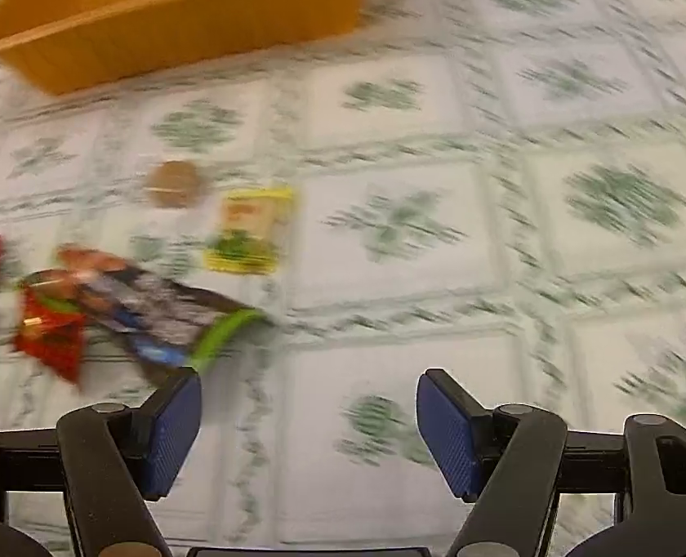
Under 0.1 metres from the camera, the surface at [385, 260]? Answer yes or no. no
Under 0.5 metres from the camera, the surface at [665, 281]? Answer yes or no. yes
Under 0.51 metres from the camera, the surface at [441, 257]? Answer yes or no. yes
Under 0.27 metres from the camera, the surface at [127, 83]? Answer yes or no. no
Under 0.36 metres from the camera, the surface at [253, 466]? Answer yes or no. yes
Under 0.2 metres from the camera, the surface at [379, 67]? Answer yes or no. no
